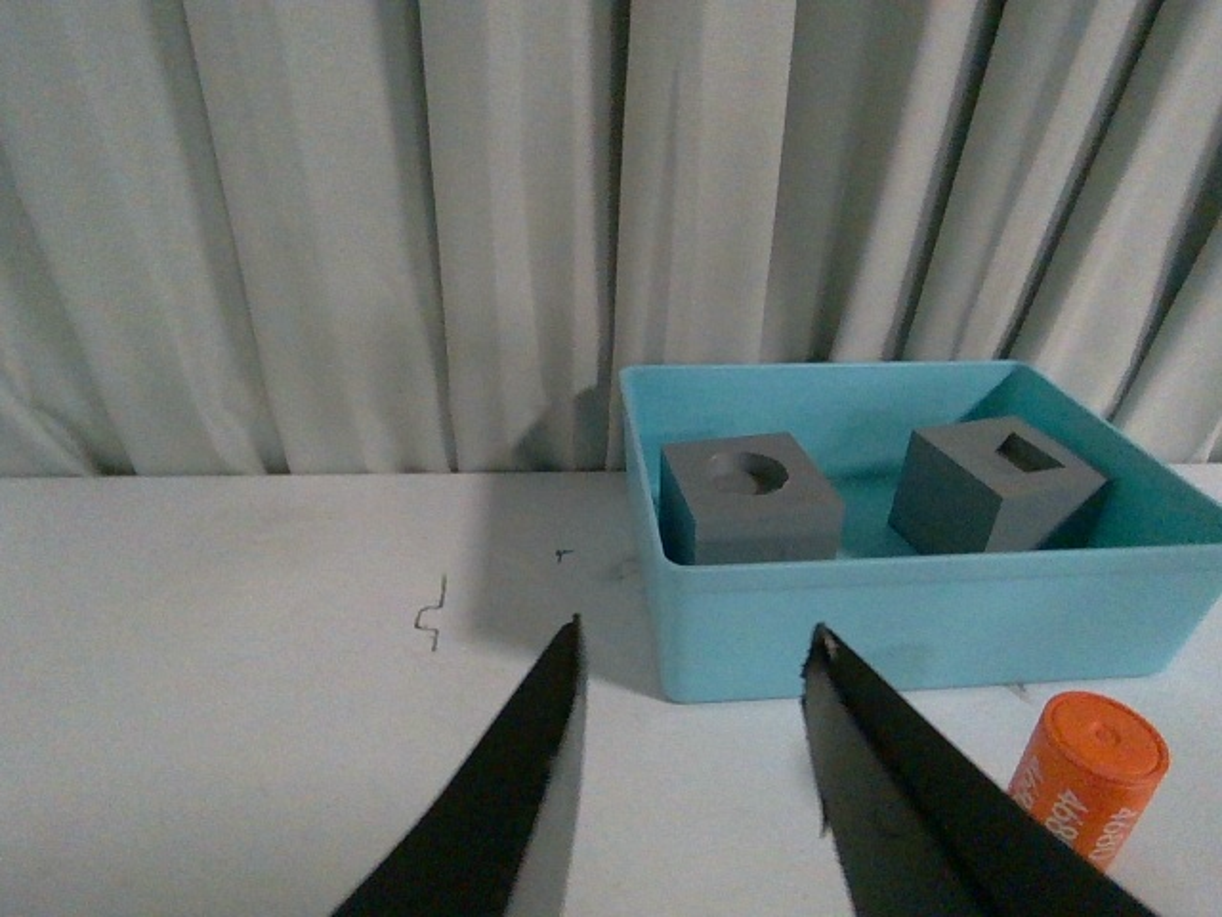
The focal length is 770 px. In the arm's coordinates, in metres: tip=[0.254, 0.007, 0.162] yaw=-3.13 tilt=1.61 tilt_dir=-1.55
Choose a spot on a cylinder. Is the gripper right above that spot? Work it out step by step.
Cylinder: pixel (1089, 772)
Spot straight below the gripper: below the image
Offset right in the image ~ 0.183 m
Offset up in the image ~ 0.125 m
Image right, in the arm's axes = (cos(yaw), sin(yaw)) = (cos(-3.13), sin(-3.13)) = (-1.000, -0.012)
Image up, in the arm's axes = (-sin(yaw), cos(yaw)) = (0.012, -1.000)
Move = offset right * image right + offset up * image up = 0.183 * (-1.000, -0.012) + 0.125 * (0.012, -1.000) = (-0.181, -0.127) m
Target = tip + move = (0.254, 0.007) + (-0.181, -0.127) = (0.073, -0.120) m
Length of the move = sqrt((-0.181)**2 + (-0.127)**2) = 0.221 m
Lined up (within 0.02 m)? 0.221 >= 0.02, so no
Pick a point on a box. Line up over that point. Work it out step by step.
Box: pixel (917, 623)
Spot straight below the gripper: below the image
Offset right in the image ~ 0.161 m
Offset up in the image ~ 0.237 m
Image right, in the arm's axes = (cos(yaw), sin(yaw)) = (cos(-3.13), sin(-3.13)) = (-1.000, -0.012)
Image up, in the arm's axes = (-sin(yaw), cos(yaw)) = (0.012, -1.000)
Move = offset right * image right + offset up * image up = 0.161 * (-1.000, -0.012) + 0.237 * (0.012, -1.000) = (-0.158, -0.239) m
Target = tip + move = (0.254, 0.007) + (-0.158, -0.239) = (0.096, -0.232) m
Length of the move = sqrt((-0.158)**2 + (-0.239)**2) = 0.287 m
Lined up before the move (within 0.02 m)? 0.287 >= 0.02, so no
